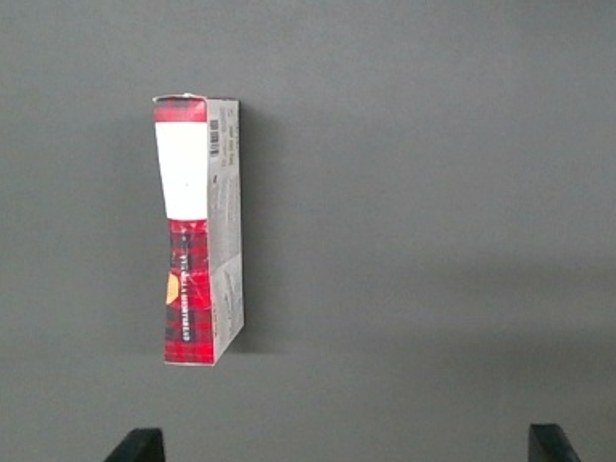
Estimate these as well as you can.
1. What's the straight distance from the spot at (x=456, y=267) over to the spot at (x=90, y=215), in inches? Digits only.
13.0
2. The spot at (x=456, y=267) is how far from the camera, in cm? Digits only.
55.3
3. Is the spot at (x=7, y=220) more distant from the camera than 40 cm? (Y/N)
Y
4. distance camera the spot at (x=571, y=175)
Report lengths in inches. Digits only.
20.6
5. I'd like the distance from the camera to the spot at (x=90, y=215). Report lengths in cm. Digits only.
58.4
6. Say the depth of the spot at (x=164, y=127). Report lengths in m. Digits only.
0.464
